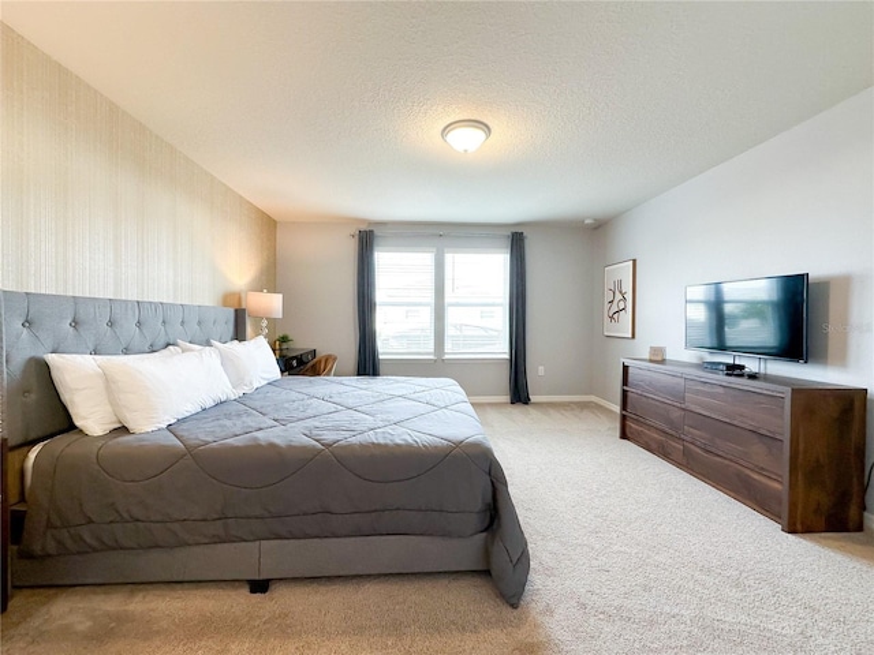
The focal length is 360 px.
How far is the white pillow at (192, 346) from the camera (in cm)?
257.4
